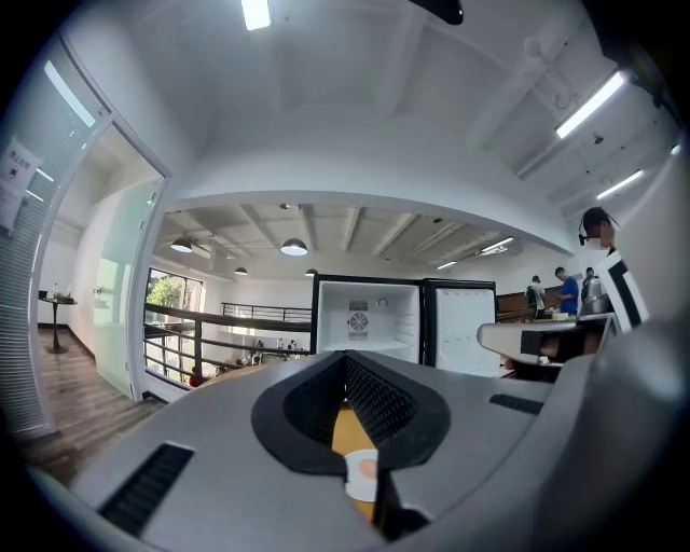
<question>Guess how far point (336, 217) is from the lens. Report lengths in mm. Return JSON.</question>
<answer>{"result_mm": 4131}</answer>
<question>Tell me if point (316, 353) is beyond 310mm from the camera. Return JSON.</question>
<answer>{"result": true}</answer>
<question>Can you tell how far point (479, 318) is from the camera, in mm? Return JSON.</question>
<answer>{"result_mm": 523}</answer>
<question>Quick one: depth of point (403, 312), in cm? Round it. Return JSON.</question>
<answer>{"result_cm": 66}</answer>
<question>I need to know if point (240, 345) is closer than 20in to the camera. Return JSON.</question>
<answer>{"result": false}</answer>
